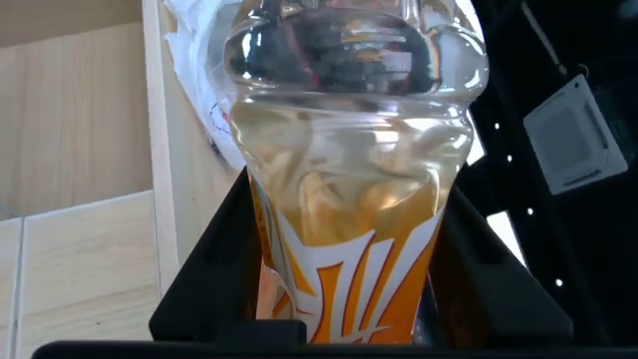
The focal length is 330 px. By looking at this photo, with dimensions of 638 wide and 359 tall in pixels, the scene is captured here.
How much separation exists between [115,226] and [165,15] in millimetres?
261

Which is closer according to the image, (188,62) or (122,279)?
(122,279)

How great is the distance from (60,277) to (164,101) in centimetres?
19.3

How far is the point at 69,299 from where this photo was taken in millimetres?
292

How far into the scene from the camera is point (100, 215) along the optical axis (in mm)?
312

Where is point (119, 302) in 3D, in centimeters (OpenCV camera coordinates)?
(-17.2, 10.6, 28.7)

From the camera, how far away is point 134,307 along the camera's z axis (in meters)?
0.285

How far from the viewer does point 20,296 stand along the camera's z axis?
0.973ft

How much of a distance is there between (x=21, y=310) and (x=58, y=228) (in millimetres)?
74

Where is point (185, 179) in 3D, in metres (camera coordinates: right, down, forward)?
(-0.137, -0.002, 0.346)

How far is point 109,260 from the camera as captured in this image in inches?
11.74

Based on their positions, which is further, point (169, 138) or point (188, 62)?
point (188, 62)

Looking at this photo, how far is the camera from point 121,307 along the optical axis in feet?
0.937

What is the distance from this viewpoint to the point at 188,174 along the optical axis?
14.18 inches

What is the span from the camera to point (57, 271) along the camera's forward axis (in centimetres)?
30.0

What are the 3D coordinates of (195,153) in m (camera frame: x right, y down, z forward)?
(-0.145, -0.035, 0.398)

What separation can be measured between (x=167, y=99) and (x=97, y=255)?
0.170 meters

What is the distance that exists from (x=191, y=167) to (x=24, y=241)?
0.167 metres

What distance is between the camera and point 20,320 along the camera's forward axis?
29.0cm

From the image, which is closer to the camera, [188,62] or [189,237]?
[189,237]

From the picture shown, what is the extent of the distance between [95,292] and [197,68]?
0.937 ft
